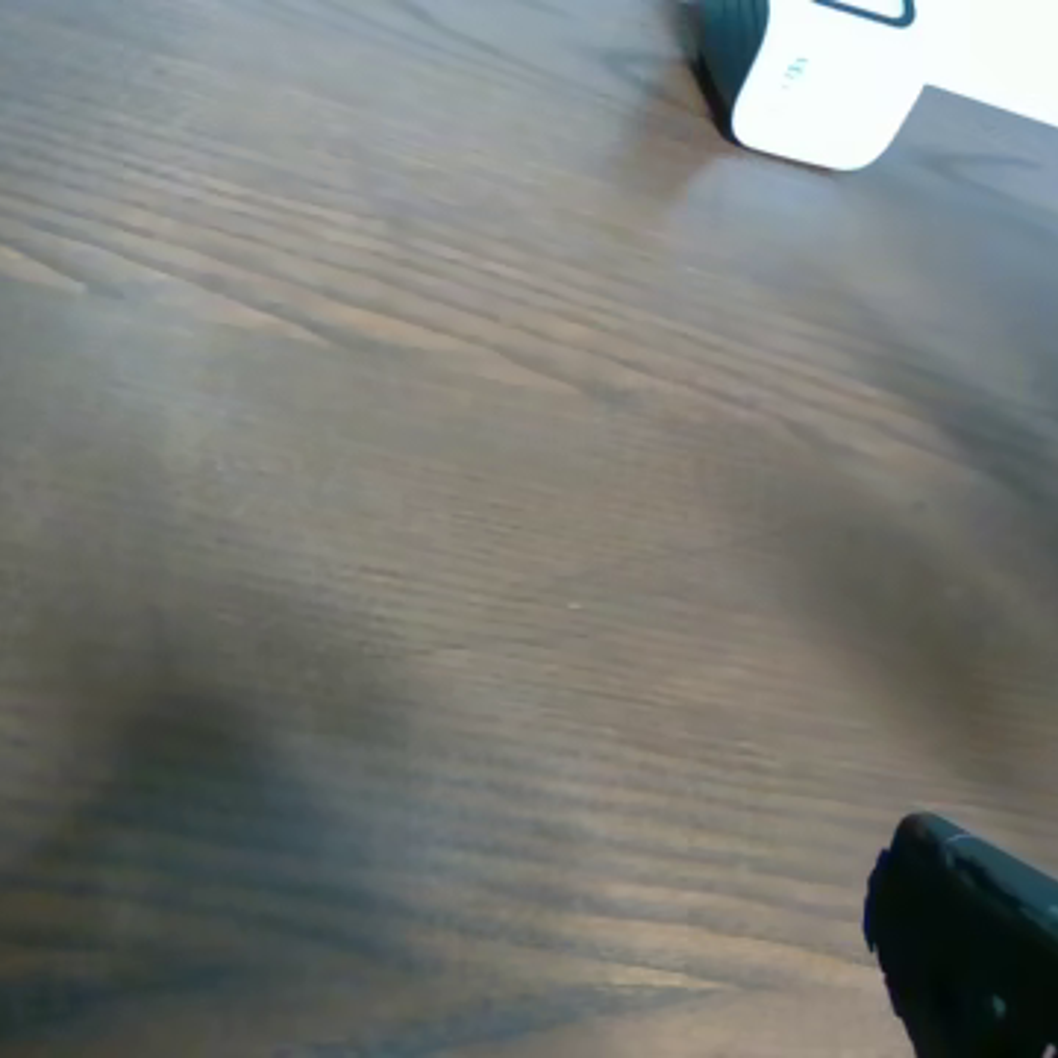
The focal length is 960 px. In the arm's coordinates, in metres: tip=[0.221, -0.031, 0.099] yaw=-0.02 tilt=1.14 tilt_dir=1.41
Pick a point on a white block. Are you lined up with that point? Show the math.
White block: at (815, 74)
Going straight down, the gripper lands at: (232, 1048)
Gap right in the picture ≈ 0.207 m
Gap up in the picture ≈ 0.392 m
Picture right, in the arm's axes = (cos(yaw), sin(yaw)) = (cos(-0.02), sin(-0.02)) = (1.000, -0.020)
Picture up, in the arm's axes = (-sin(yaw), cos(yaw)) = (0.020, 1.000)
Move = gap right × picture right + gap up × picture up = 0.207 × (1.000, -0.020) + 0.392 × (0.020, 1.000) = (0.215, 0.388) m
Target = tip + move = (0.221, -0.031) + (0.215, 0.388) = (0.436, 0.357) m
Distance to move = √(0.215² + 0.388²) = 0.444 m
Lined up (within 0.02 m)? 0.444 ≥ 0.02, so no
